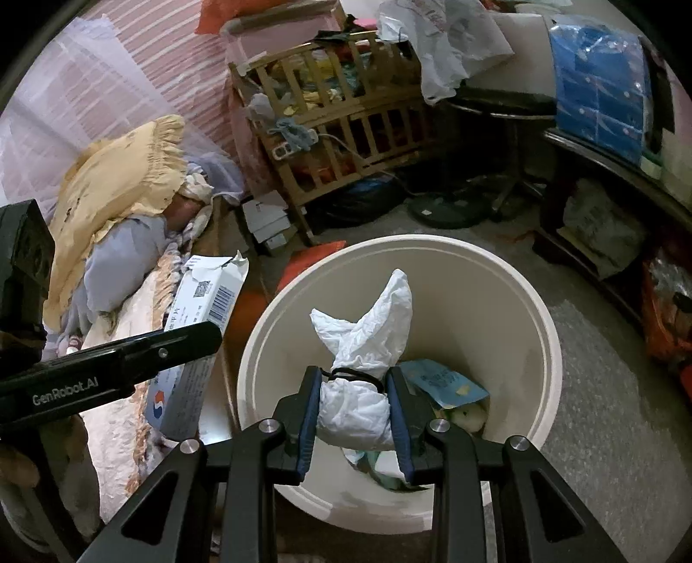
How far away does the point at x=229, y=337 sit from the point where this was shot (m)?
I'd say 0.284m.

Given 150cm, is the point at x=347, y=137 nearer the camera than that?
yes

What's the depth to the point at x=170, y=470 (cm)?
Roughly 5.1cm.

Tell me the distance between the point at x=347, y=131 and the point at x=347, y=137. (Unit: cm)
2.8cm or so.

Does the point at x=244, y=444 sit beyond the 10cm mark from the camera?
no

